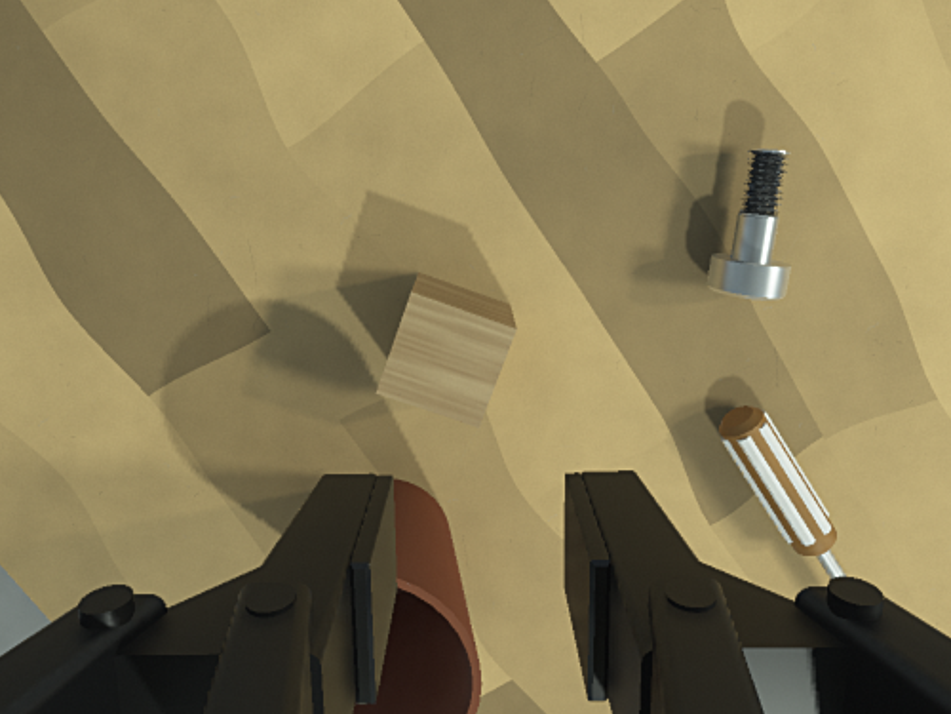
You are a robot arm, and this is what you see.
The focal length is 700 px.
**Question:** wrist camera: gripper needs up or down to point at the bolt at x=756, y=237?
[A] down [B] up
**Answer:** [B] up

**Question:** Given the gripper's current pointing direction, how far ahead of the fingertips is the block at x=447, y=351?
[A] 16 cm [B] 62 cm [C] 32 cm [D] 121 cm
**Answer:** [A] 16 cm

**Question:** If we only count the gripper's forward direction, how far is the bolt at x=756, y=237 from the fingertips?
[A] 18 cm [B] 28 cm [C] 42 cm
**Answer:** [A] 18 cm

